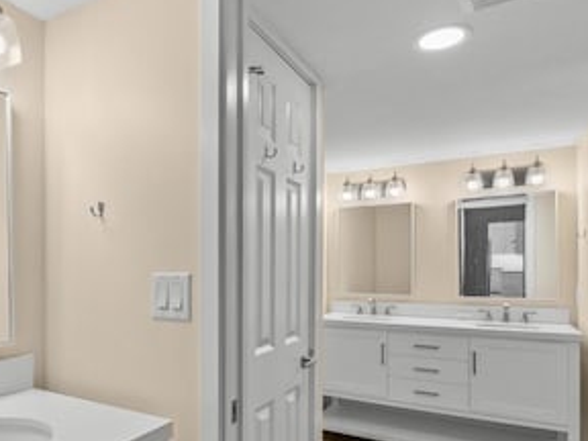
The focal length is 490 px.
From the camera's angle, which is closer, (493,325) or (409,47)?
(409,47)

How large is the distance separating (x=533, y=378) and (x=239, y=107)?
2.67 metres

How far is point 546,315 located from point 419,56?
2312 millimetres

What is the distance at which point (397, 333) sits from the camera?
3.52m

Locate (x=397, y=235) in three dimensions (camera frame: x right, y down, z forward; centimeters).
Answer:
(75, 17, 417)

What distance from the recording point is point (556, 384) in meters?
3.08

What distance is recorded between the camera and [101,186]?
140 centimetres

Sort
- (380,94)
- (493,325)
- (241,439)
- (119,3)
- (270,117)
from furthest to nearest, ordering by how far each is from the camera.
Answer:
1. (493,325)
2. (380,94)
3. (270,117)
4. (119,3)
5. (241,439)

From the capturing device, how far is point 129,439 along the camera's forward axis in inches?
38.6

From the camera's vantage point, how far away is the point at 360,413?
12.3 ft

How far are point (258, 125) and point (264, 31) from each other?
0.34 m

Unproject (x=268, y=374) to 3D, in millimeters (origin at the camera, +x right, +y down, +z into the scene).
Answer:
(-99, 529, 1611)

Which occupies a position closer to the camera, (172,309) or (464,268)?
(172,309)

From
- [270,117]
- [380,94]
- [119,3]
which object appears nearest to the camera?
[119,3]

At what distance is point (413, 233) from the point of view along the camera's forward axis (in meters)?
4.12

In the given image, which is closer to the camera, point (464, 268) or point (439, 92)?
point (439, 92)

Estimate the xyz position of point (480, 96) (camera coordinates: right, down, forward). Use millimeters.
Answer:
(847, -559, 2728)

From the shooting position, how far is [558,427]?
9.92 ft

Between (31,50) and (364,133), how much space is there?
2.12m

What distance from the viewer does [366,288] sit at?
4.20 meters

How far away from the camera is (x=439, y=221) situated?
13.3ft

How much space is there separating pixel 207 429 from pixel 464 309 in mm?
3095

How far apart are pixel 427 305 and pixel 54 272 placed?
313 cm
